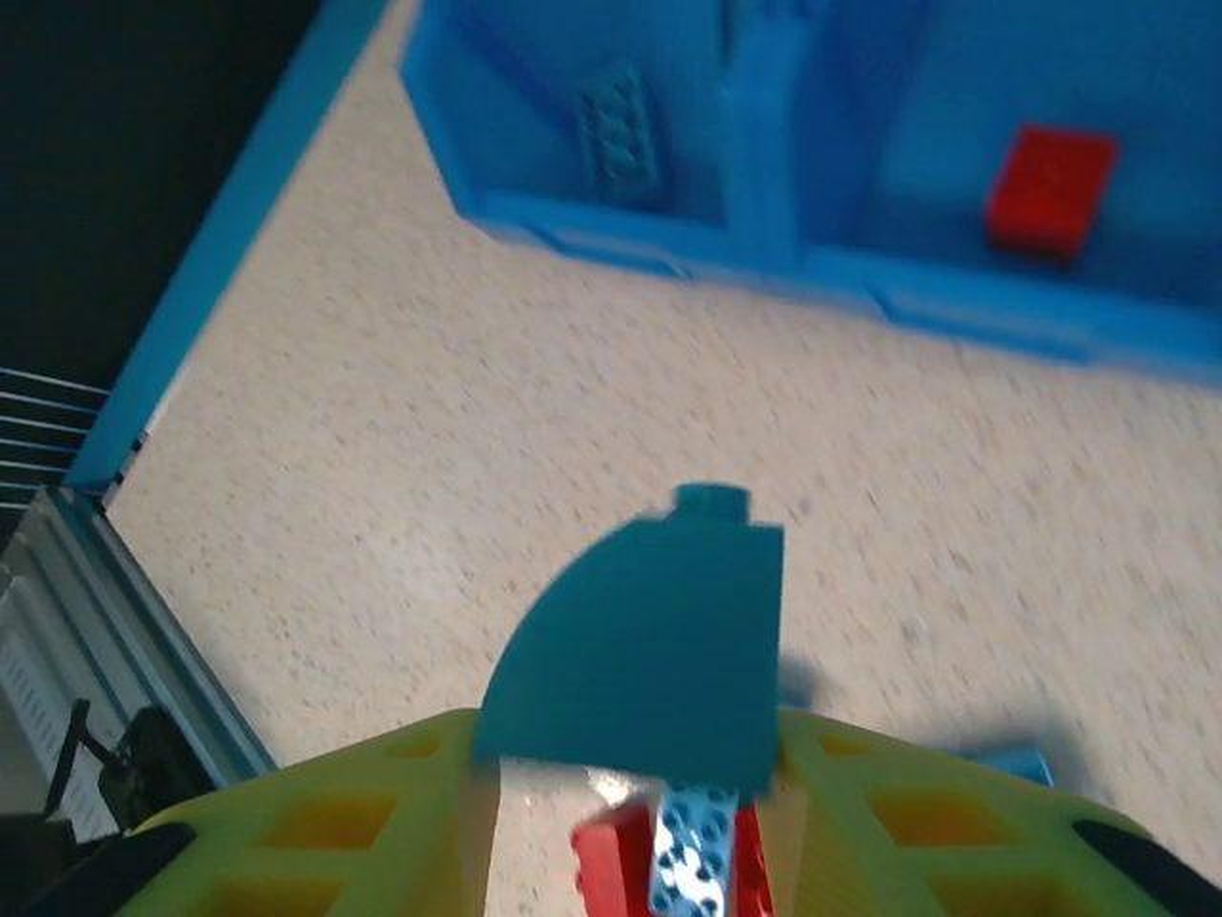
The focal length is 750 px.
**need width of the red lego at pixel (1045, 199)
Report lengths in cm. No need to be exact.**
3 centimetres wide.

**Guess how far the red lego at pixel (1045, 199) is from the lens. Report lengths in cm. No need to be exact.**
It's roughly 25 centimetres from the lens.

